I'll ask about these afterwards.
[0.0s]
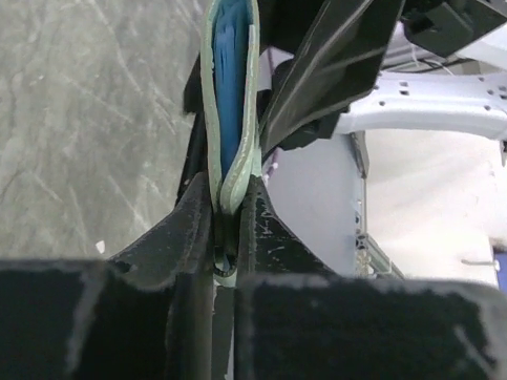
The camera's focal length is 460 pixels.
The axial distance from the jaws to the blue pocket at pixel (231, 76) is 1.5 cm.
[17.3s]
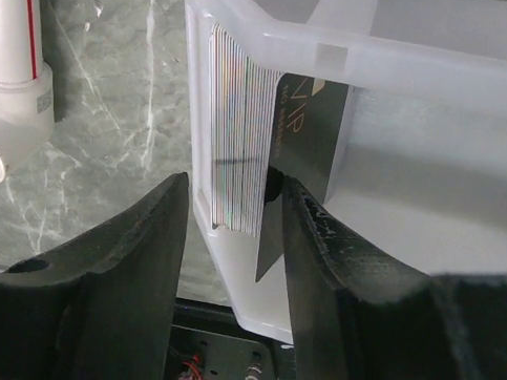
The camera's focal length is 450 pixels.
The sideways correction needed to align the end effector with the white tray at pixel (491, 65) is 5.4 cm right.
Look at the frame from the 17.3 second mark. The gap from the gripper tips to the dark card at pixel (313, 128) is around 3.4 cm.
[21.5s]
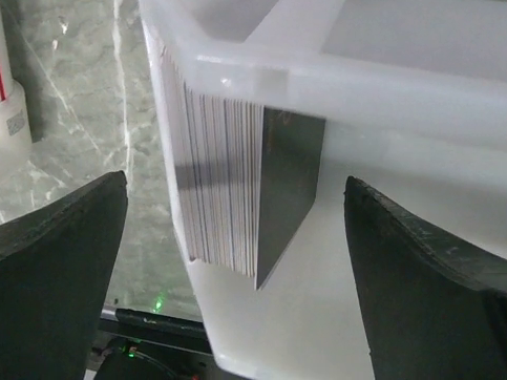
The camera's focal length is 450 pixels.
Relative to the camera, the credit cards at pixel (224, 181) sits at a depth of 13.3 cm.
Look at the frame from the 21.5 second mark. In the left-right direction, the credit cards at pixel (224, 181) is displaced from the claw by 0.2 cm left.
